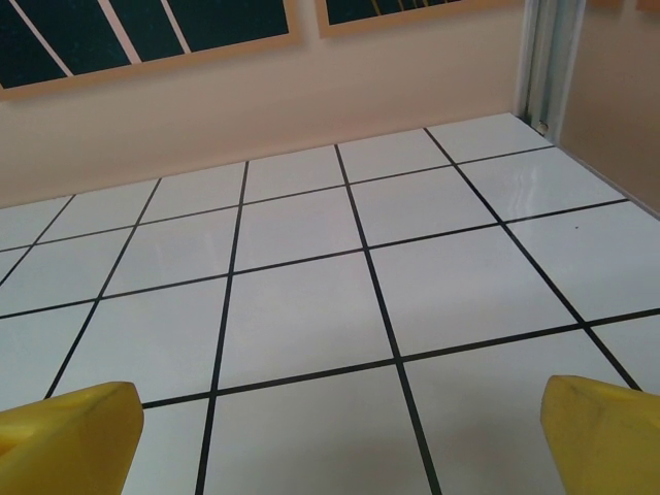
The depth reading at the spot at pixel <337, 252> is 29.8 cm.
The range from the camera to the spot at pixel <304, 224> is 33.5 cm.
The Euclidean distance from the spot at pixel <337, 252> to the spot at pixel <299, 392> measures 11.6 cm.
